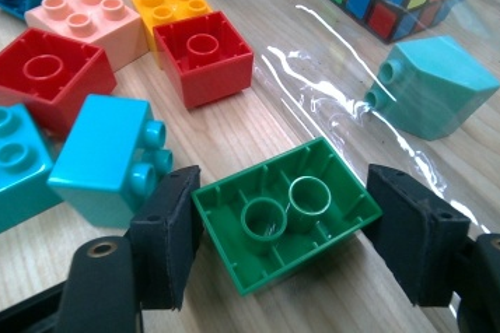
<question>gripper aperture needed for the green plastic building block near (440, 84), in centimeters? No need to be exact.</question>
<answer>4 centimeters wide.</answer>
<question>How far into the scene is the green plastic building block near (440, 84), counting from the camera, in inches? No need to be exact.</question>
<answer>About 5 inches.</answer>
